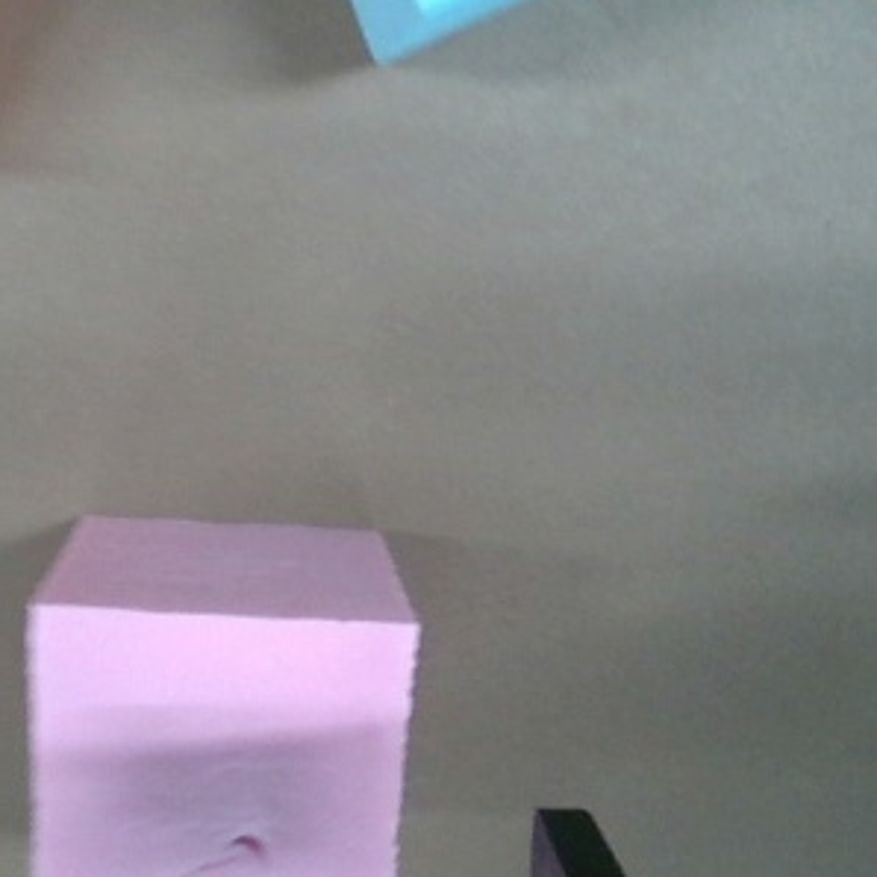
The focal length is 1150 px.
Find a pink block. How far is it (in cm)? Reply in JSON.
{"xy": [222, 757], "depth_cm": 18.6}
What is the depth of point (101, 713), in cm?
18.4
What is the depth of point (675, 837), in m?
0.26
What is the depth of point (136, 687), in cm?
18.4
